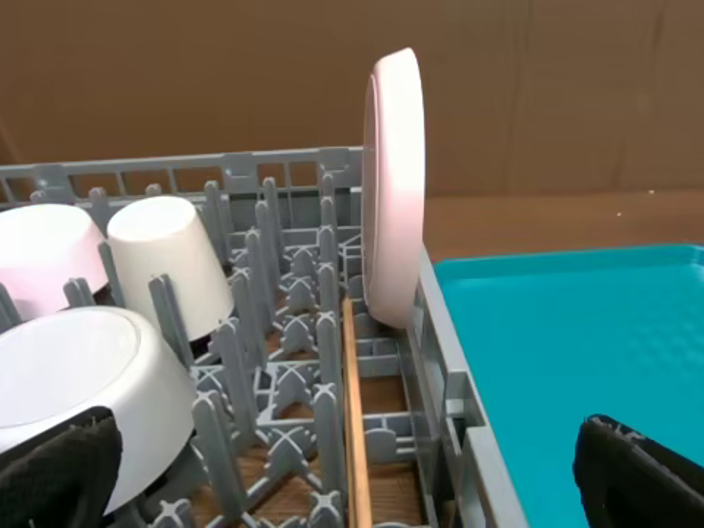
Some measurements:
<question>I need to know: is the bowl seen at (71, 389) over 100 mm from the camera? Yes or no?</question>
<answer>Yes.</answer>
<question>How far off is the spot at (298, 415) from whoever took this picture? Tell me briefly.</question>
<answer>Roughly 301 mm from the viewpoint.</answer>
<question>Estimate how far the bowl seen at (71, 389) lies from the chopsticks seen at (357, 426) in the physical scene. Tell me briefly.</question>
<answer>Roughly 138 mm in a straight line.</answer>
